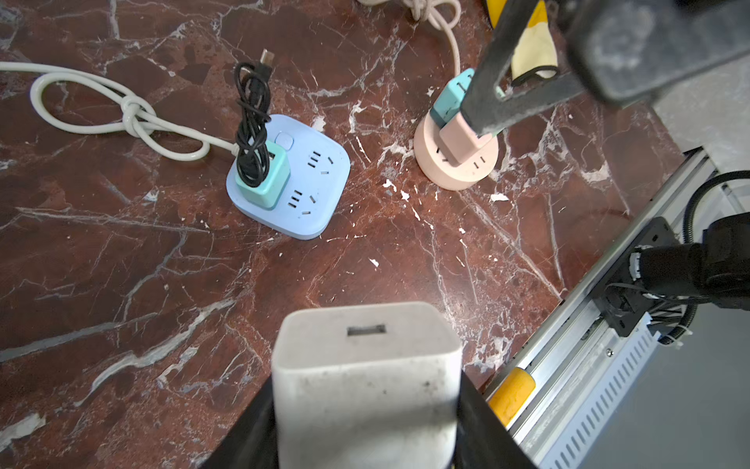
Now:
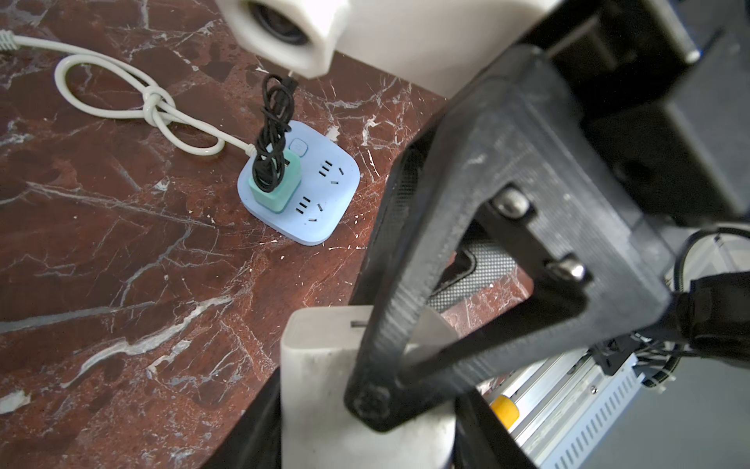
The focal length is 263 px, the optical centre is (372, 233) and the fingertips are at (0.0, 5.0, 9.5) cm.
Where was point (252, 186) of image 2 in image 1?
[240, 183]
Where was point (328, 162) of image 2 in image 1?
[316, 152]
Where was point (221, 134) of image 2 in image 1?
[205, 137]
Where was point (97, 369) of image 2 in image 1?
[108, 384]
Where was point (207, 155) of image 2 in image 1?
[193, 160]
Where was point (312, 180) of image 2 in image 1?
[302, 173]
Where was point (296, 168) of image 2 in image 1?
[283, 161]
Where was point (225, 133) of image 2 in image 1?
[209, 135]
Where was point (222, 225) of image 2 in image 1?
[216, 229]
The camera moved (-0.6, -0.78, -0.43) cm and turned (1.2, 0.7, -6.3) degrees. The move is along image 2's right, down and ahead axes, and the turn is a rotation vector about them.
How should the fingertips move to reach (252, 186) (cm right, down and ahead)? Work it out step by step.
Same point in image 1: (240, 183)
Lens distortion: small
With the camera's turn undone = (240, 183) rotated by (-1.2, -0.7, 6.3) degrees = (243, 174)
Parallax in y = 174 − 186 = -12 px
Pixels from centre = 174 − 233 = -59 px
Depth = (focal length × move down − pixels from centre × move ahead) / parallax = (263 × (-0.78) − (-59) × (-0.43)) / (-12) = (-205.14 − 25.37) / (-12) = -230.51 / (-12) = 19.2 cm
Right of the camera ≈ -8.7 cm
Down from the camera ≈ -3.2 cm
Offset = (right, down, depth) − fingertips = (-8.7, -3.2, 19.2) − (0.0, 5.0, 9.5) = (-8.7, -8.2, 9.7) cm
Would the fingertips close on that exact spot? no
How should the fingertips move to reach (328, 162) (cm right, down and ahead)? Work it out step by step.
Same point in image 1: (316, 152)
Lens distortion: small, but non-square pixels can throw off triangulation
Estimated depth ≈ 26.3 cm
Right of the camera ≈ -4.4 cm
Down from the camera ≈ -6.7 cm
Offset = (right, down, depth) − fingertips = (-4.4, -6.7, 26.3) − (0.0, 5.0, 9.5) = (-4.4, -11.7, 16.8) cm
Would the fingertips close on that exact spot? no
